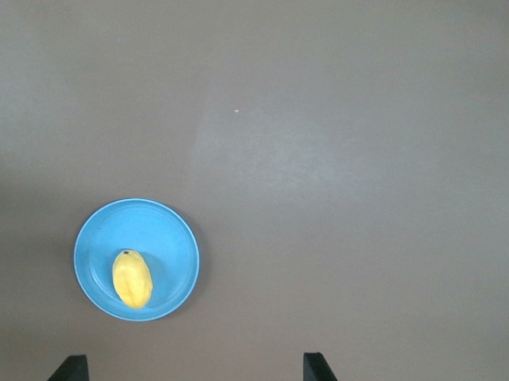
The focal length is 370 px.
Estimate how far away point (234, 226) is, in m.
0.592
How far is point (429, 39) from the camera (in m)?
0.559
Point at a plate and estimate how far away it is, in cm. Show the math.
Position in the image: (141, 225)
Edge pixels: (74, 259), (199, 259)
Size in pixels = 199 − 74 = 125 px
Actual size ≈ 19.8 cm
Distance from the camera = focal length × actual size / size in pixels = 370 × 19.8 / 125 = 58.6 cm
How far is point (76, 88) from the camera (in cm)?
56.2
